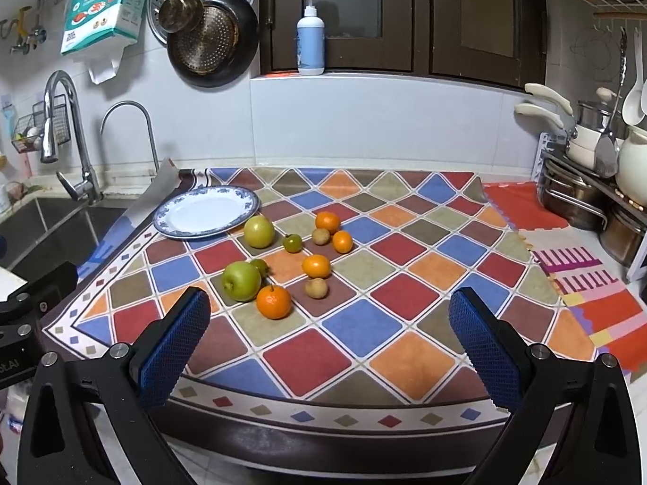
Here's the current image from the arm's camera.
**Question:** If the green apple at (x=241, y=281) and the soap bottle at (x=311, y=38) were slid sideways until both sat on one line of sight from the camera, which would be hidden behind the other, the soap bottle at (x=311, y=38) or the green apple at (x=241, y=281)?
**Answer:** the soap bottle

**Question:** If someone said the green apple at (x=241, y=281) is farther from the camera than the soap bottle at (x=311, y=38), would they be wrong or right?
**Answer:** wrong

